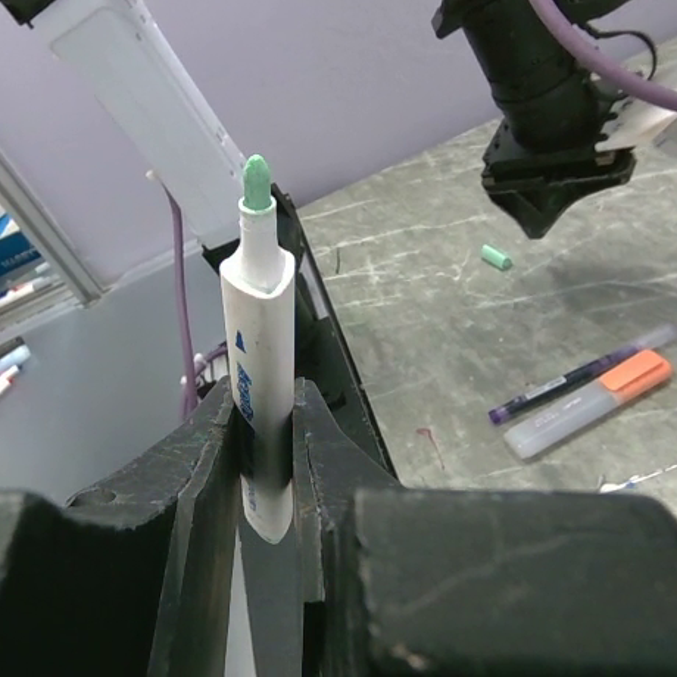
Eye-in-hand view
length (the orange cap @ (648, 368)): 4.2 cm.
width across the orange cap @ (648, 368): 2.2 cm.
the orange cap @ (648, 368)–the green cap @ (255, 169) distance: 38.5 cm.
